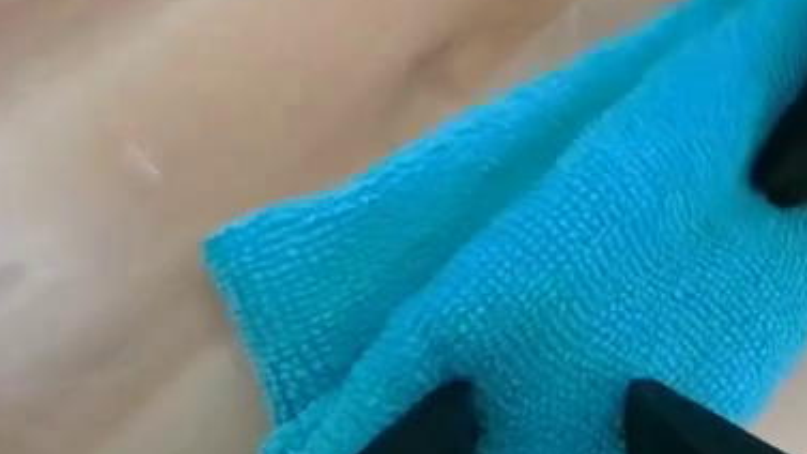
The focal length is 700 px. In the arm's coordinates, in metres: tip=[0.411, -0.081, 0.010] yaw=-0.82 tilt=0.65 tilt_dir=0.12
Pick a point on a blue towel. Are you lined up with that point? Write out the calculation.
Blue towel: pixel (553, 260)
Going straight down, the gripper lands at: (536, 413)
Offset right in the picture ~ 0.003 m
Offset up in the picture ~ 0.025 m
Picture right, in the arm's axes = (cos(yaw), sin(yaw)) = (cos(-0.82), sin(-0.82)) = (0.682, -0.731)
Picture up, in the arm's axes = (-sin(yaw), cos(yaw)) = (0.731, 0.682)
Move = offset right * picture right + offset up * picture up = 0.003 * (0.682, -0.731) + 0.025 * (0.731, 0.682) = (0.020, 0.015) m
Goal = tip + move = (0.411, -0.081) + (0.020, 0.015) = (0.431, -0.066) m
Distance to move = sqrt(0.020**2 + 0.015**2) = 0.025 m
Lined up (within 0.02 m)? 0.025 >= 0.02, so no
